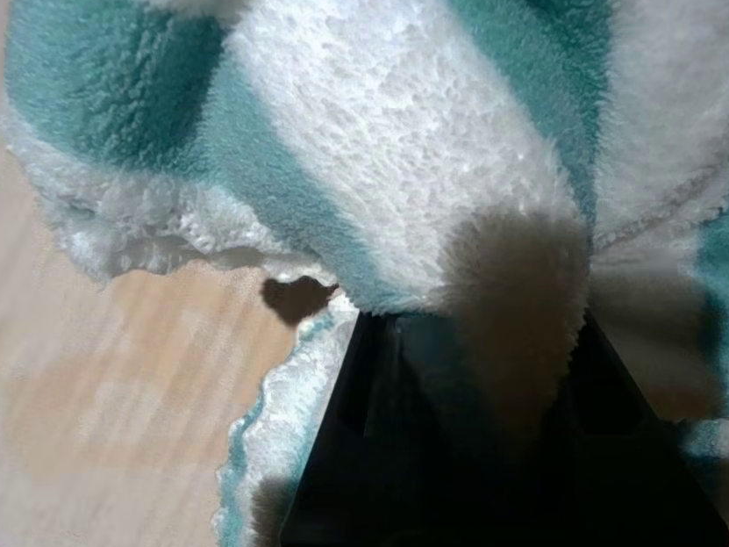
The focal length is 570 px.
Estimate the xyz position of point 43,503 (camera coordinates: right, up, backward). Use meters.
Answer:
(-0.120, -0.087, -0.225)

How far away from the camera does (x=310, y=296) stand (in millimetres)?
214

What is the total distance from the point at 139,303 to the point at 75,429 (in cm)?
5.3

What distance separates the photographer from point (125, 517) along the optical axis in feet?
0.72

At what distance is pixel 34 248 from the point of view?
239 millimetres

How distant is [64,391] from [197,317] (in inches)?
2.30

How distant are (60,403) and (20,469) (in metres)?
0.03

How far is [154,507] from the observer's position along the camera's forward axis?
0.22m

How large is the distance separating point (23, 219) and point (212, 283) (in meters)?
0.08

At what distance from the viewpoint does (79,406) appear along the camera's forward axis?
0.23 meters

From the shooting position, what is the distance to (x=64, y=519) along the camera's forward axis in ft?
0.73

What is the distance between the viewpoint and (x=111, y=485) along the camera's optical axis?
8.74 inches

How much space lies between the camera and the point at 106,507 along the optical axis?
0.22m

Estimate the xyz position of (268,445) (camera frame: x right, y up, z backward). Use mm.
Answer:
(-20, -37, -123)
